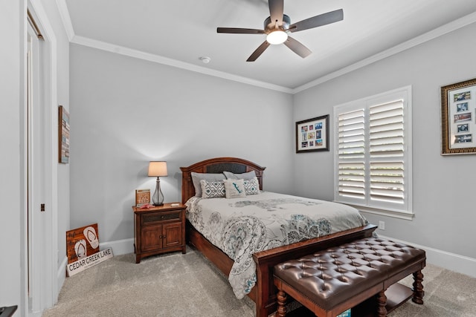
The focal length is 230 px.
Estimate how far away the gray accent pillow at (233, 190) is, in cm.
353.4
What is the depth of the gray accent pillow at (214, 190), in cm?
349.0
